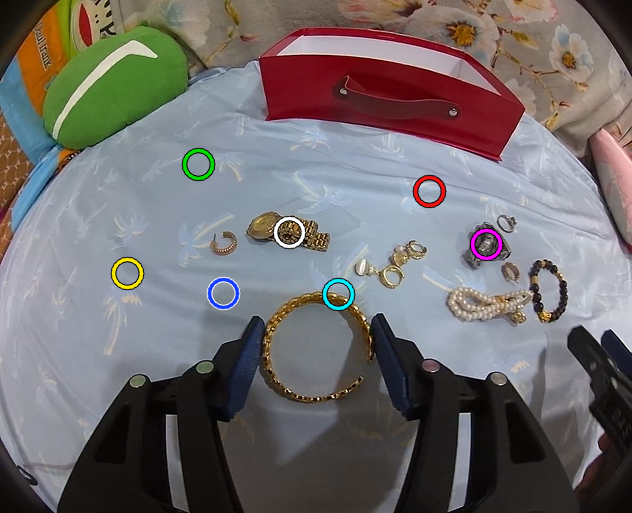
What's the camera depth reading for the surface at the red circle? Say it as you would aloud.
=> nineteen centimetres
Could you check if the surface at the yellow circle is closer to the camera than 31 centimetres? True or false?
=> true
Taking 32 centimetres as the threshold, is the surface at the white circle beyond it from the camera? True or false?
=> false
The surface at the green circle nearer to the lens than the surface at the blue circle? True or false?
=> false
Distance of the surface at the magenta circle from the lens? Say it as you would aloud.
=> fourteen centimetres
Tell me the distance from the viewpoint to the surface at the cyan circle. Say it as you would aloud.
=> fourteen centimetres
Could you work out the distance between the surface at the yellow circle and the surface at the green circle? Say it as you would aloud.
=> thirteen centimetres
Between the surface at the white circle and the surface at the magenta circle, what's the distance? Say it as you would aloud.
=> fourteen centimetres
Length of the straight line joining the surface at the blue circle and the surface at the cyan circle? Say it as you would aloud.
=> seven centimetres
